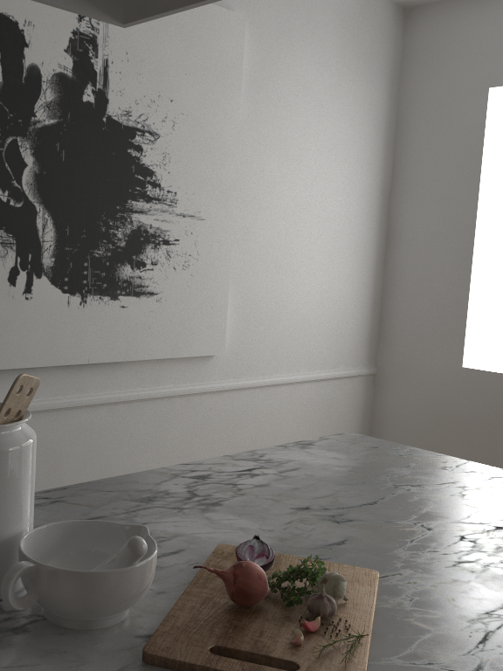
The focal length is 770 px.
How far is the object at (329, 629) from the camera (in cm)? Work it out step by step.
Edge pixels: (301, 626), (350, 625)
Actual size ~ 5.5 cm
Apparent size = sqrt((350 - 301)**2 + (626 - 625)**2) = 49 px
Depth = focal length * actual size / apparent size = 770 * 5.5 / 49 = 86.4 cm
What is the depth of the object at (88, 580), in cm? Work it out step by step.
Edge pixels: (4, 575), (154, 575)
Actual size ~ 17.1 cm
Apparent size = 154 - 4 = 150 px
Depth = focal length * actual size / apparent size = 770 * 17.1 / 150 = 87.8 cm
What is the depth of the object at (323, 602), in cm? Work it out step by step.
Edge pixels: (322, 582), (322, 618)
Actual size ~ 4.1 cm
Apparent size = 618 - 582 = 36 px
Depth = focal length * actual size / apparent size = 770 * 4.1 / 36 = 87.7 cm
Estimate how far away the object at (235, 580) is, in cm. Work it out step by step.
Edge pixels: (202, 565), (251, 607)
Actual size ~ 7.5 cm
Apparent size = sqrt((251 - 202)**2 + (607 - 565)**2) = 65 px
Depth = focal length * actual size / apparent size = 770 * 7.5 / 65 = 88.8 cm
